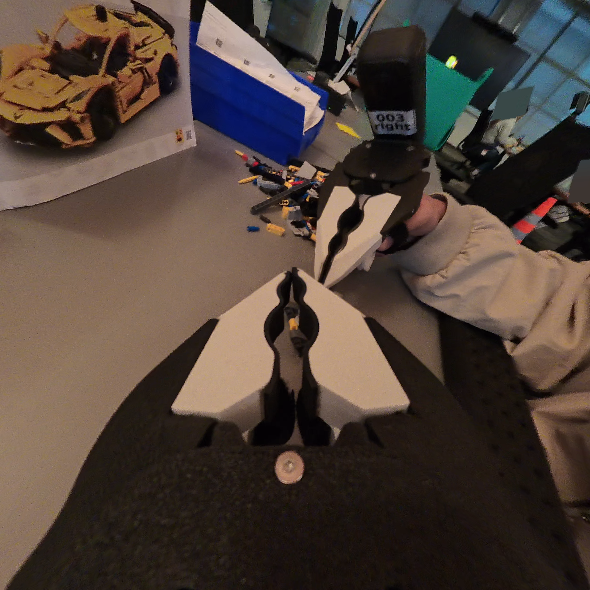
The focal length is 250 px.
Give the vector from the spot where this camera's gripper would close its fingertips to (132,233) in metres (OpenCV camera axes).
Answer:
(-0.161, -0.047, 0.092)

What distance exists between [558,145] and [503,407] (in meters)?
1.283

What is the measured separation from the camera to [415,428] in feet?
0.198

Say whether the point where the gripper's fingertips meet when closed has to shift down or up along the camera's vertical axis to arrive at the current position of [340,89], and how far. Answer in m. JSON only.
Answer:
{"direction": "up", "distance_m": 0.889}

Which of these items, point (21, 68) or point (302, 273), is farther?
point (21, 68)

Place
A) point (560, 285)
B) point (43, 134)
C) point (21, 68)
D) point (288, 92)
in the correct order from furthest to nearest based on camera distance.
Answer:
point (288, 92), point (560, 285), point (43, 134), point (21, 68)

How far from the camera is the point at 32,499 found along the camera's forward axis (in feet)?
0.403

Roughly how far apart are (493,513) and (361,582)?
29 mm

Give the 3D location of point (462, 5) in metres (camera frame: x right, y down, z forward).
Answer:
(2.736, -4.724, 4.033)

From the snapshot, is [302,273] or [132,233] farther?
[132,233]

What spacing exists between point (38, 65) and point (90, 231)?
0.398 ft

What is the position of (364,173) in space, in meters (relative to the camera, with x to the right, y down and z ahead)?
(0.065, -0.113, 0.230)

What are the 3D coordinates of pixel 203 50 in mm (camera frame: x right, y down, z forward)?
(-137, -366, 371)

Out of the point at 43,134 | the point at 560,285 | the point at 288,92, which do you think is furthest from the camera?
the point at 288,92

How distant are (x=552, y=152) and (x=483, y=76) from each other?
1.369 feet

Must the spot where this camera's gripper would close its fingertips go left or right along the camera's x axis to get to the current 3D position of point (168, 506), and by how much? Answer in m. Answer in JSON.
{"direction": "left", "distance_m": 0.023}

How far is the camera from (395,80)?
0.178m

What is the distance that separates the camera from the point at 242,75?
379 mm

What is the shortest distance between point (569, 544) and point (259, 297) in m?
0.302

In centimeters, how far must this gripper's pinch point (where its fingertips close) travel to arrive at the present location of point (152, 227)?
19.2

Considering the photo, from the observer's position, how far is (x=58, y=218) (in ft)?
0.738

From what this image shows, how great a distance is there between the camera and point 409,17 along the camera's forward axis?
14.289 feet

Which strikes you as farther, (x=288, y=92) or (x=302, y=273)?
(x=288, y=92)

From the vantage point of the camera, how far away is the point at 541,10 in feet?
12.471

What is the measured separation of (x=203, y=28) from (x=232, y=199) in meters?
0.403

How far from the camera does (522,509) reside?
191 mm

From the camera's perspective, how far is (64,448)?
0.138 m
